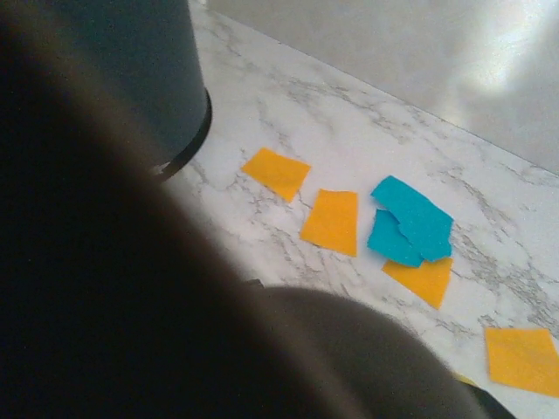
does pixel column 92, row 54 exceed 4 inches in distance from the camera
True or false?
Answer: true
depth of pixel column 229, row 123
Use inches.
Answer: 15.1 inches
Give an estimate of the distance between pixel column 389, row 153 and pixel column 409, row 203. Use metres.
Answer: 0.067 metres
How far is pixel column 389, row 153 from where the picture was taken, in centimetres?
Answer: 36.7 centimetres
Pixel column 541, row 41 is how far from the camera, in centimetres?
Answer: 28.9 centimetres
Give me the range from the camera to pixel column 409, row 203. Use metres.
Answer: 0.330 metres
